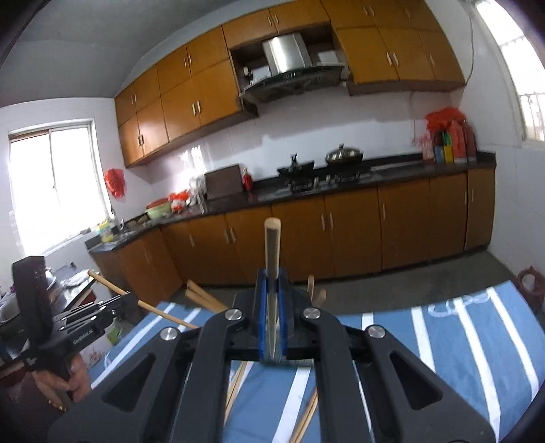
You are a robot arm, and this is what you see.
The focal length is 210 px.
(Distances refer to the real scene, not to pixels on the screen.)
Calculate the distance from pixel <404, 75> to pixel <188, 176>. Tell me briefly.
Around 2.38 m, point to point.

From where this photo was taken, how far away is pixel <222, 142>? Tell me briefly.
2.01 m.

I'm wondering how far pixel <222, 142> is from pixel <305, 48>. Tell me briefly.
Roughly 1.23 m in a straight line.

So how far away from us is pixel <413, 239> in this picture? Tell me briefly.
It's roughly 1.30 m from the lens.

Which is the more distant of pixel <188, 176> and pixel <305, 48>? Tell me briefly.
Pixel <188, 176> is further.

